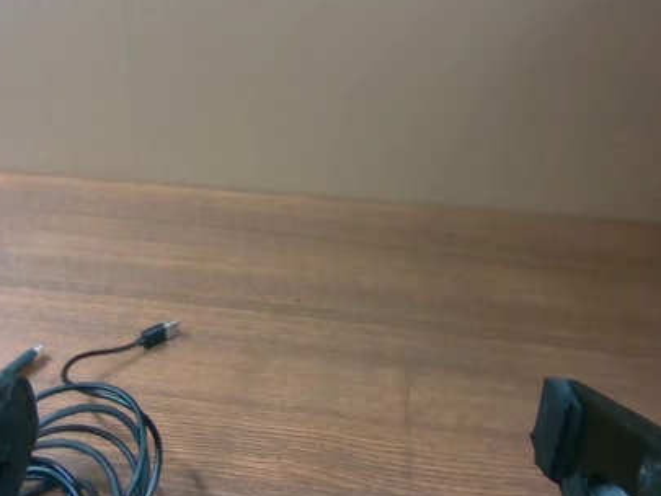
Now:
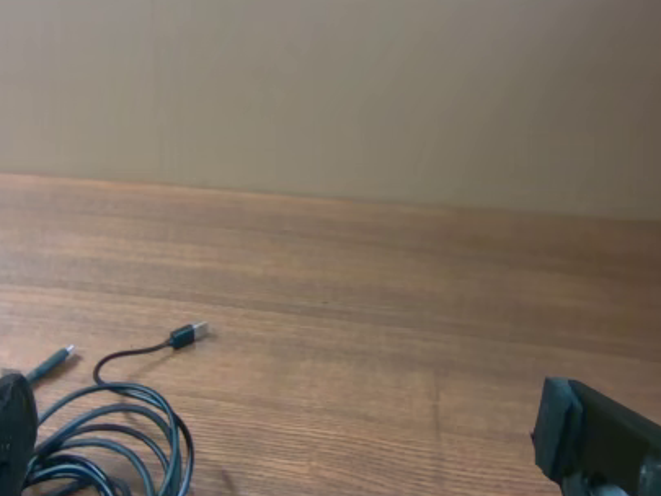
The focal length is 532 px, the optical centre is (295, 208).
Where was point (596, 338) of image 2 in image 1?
[564, 333]
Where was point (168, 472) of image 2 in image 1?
[136, 472]
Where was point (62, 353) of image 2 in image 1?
[30, 353]
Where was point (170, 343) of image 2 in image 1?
[141, 342]
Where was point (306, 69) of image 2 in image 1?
[280, 67]
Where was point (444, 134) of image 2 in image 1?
[418, 133]
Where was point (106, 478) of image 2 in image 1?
[73, 480]
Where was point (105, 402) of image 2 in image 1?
[72, 402]
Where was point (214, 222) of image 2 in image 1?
[188, 220]
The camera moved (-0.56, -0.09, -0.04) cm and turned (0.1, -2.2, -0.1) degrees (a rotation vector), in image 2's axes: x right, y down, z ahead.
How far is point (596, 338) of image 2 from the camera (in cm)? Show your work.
Same point in image 1: (564, 333)
Lens distortion: small
With the camera's turn undone = (564, 333) rotated by (-0.1, 2.2, 0.1) degrees = (590, 337)
Parallax in x = 590 - 596 = -6 px, too small to triangulate
Depth ≈ 40.7 cm
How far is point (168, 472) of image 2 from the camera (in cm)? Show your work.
Same point in image 1: (136, 472)
Lens distortion: small
With the camera's turn undone = (136, 472) rotated by (-0.1, 2.2, 0.1) degrees = (157, 470)
Parallax in x = 157 - 168 = -11 px
Pixels from centre = 157 - 295 = -138 px
Depth = (focal length · move right - pixels from centre · move ahead) / parallax = (532 · (-0.56) - (-138) · (-0.04)) / (-11) = (-297.92 - 5.52) / (-11) = -303.44 / (-11) = 27.6 cm
